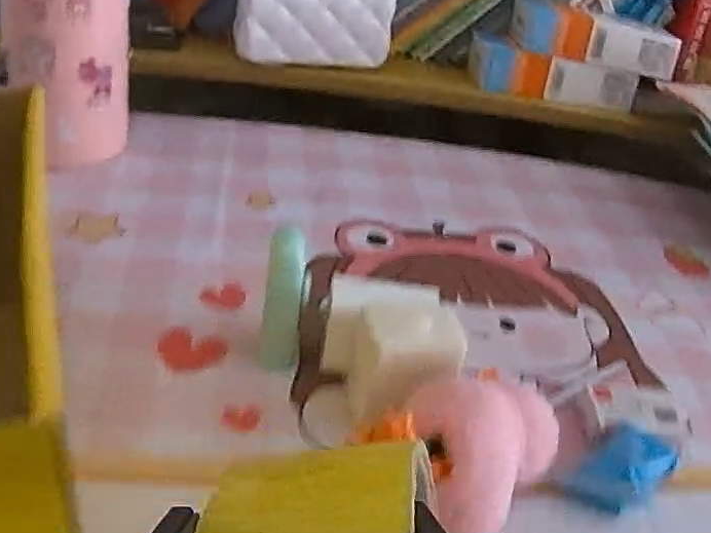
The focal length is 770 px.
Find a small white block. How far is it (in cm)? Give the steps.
Location: (406, 344)
Endpoints: (351, 364), (463, 364)
Apparent size = 463 - 351 = 112 px
True size ≈ 4.8 cm
Distance = focal length · true size / apparent size = 770 · 4.8 / 112 = 33.0 cm
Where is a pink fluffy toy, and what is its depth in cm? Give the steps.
Location: (492, 432)
Endpoints: (471, 377), (508, 508)
Apparent size = √((508 - 471)² + (508 - 377)²) = 136 px
True size ≈ 5.3 cm
Distance = focal length · true size / apparent size = 770 · 5.3 / 136 = 30.0 cm
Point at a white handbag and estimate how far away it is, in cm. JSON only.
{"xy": [303, 10], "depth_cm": 55.6}
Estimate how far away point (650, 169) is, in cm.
63.6
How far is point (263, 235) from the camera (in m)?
0.457
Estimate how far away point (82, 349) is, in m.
0.358
